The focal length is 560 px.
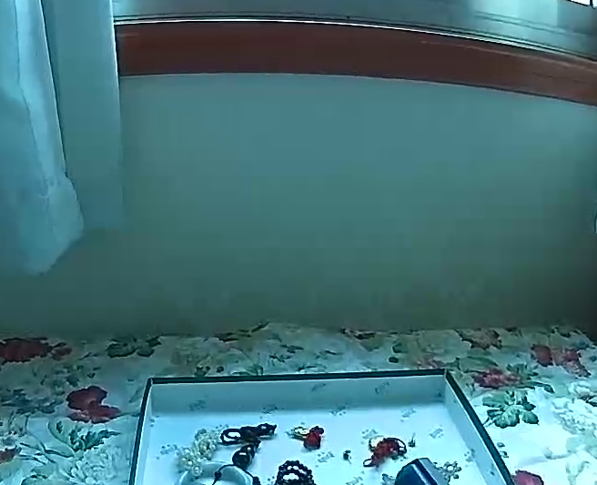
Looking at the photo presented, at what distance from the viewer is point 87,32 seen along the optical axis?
57.9 cm

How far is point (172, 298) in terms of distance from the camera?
2.615 feet

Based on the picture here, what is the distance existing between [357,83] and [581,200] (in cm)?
44.7

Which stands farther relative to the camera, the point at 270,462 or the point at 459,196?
the point at 459,196

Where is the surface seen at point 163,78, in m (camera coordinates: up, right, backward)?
(0.219, -0.169, -0.704)

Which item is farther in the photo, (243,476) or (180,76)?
(180,76)

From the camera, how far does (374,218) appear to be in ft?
2.70

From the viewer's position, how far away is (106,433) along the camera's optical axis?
517mm

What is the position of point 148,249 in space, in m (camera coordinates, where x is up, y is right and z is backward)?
(-0.009, -0.209, -0.769)

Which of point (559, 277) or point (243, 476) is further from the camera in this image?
point (559, 277)

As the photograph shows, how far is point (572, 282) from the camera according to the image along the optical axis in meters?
0.93

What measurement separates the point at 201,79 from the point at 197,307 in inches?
12.86

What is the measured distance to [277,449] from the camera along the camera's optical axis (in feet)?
1.70

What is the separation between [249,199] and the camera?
777mm

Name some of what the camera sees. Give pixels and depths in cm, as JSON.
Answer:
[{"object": "shallow dark-rimmed tray", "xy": [483, 425], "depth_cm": 51.9}]

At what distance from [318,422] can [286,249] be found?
0.30 meters

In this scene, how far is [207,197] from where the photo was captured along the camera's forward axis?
764mm

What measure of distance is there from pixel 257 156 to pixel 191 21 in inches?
8.00
